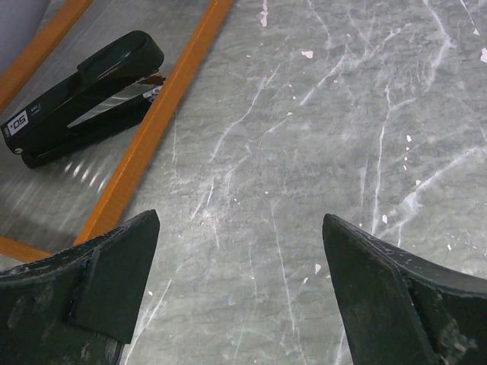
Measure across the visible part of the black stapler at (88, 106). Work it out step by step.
True size ~ 14.8 cm
Edge pixels: (19, 154), (163, 56)
Apparent size = sqrt((163 - 19)**2 + (154 - 56)**2) = 174 px
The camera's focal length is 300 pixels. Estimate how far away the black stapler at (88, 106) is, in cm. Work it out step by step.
Depth = focal length * true size / apparent size = 300 * 14.8 / 174 = 25.5 cm
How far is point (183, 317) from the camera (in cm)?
21.4
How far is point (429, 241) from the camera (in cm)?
22.5
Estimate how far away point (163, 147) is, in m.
0.278
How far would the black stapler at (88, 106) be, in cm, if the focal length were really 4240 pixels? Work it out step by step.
Depth = focal length * true size / apparent size = 4240 * 14.8 / 174 = 360.6 cm
